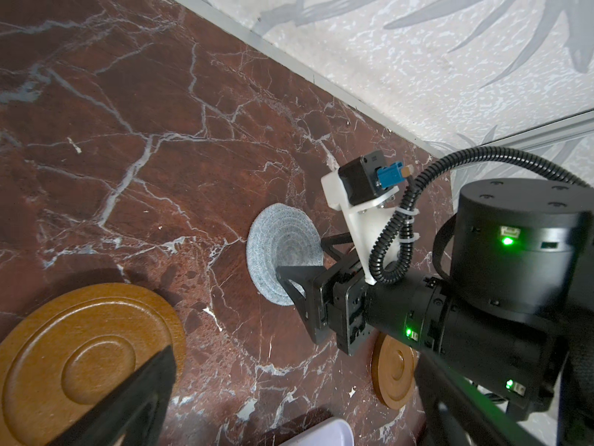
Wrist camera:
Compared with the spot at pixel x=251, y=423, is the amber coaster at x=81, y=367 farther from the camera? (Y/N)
N.
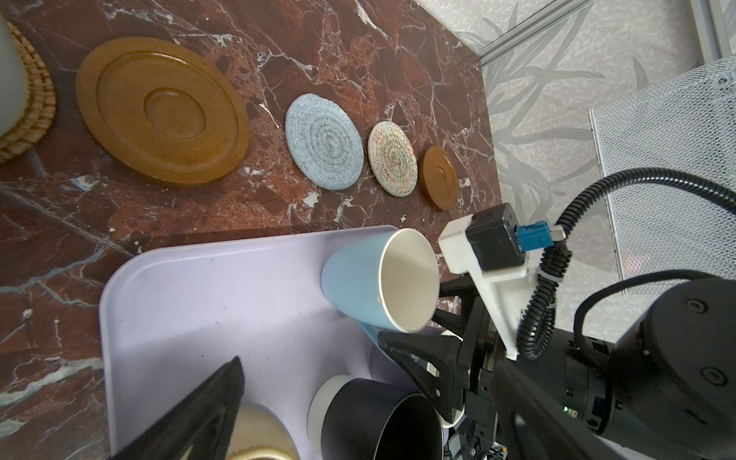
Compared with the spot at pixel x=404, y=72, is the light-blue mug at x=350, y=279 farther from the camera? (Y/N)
N.
